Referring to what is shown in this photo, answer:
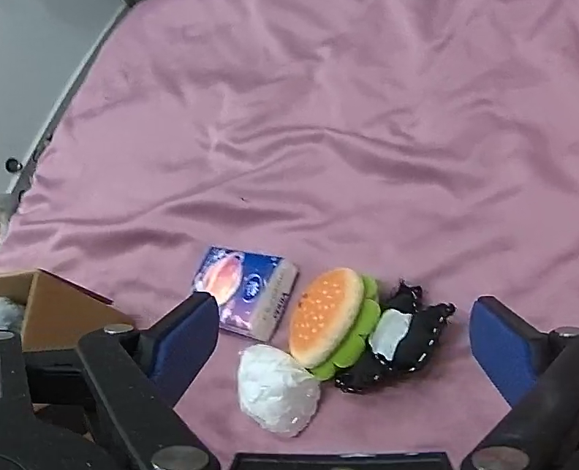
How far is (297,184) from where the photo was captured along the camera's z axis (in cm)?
36.5

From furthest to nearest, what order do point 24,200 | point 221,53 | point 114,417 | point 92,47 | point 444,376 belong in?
point 92,47
point 24,200
point 221,53
point 444,376
point 114,417

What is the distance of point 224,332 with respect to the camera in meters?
0.346

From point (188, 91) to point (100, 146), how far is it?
0.385ft

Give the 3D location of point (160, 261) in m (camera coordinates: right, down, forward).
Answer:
(-0.098, 0.021, 0.408)

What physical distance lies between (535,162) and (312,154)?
0.151m

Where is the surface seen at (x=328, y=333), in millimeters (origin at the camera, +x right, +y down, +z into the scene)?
(19, 49, 268)

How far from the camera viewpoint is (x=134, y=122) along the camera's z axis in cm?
50.4

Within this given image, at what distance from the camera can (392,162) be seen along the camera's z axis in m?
0.328

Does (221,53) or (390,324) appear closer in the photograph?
(390,324)

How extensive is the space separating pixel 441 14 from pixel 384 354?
0.241 m

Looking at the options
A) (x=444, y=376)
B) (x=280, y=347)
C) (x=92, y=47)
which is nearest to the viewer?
(x=444, y=376)

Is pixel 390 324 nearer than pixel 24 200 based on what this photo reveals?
Yes

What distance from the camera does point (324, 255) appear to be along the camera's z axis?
0.332 m

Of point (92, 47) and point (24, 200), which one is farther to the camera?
point (92, 47)

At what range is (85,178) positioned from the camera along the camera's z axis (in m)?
0.513

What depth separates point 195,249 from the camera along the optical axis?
1.286ft

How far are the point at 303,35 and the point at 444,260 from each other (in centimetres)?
24.3

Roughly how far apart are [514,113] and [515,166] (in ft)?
0.120

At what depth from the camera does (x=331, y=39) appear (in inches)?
16.31

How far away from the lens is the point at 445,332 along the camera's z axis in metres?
0.264

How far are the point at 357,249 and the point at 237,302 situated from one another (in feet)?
0.257

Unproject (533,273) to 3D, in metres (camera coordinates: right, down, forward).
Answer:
(0.119, 0.021, 0.251)
